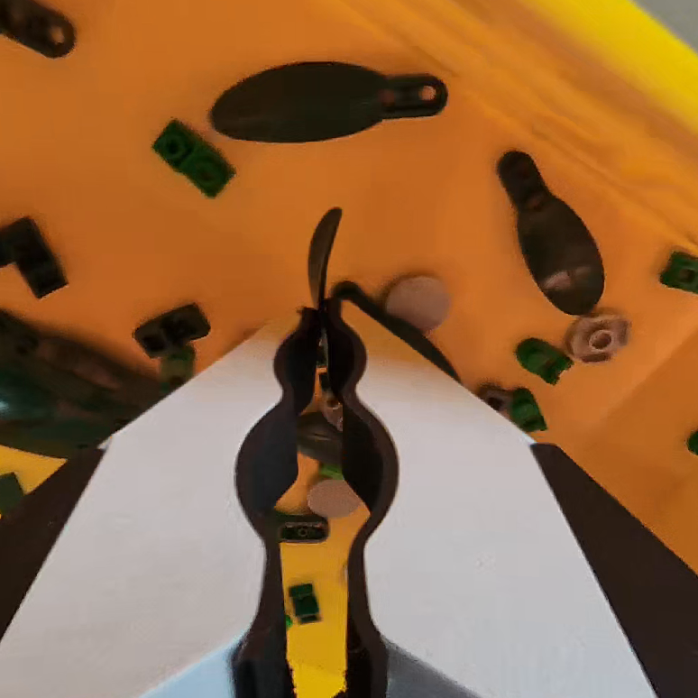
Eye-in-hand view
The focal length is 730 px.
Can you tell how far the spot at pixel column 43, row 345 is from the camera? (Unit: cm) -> Maybe 17.0 centimeters.
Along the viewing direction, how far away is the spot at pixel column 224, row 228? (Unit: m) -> 0.164 meters from the camera.
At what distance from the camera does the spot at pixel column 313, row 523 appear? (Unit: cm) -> It's roughly 21.0 centimeters from the lens.
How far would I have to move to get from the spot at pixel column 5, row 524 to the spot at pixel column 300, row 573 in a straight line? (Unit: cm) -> About 15.4 centimeters, straight-line.
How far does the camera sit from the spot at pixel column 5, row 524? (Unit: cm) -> That's 8.3 centimeters.
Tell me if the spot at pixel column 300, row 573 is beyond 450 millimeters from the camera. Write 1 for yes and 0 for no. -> 0
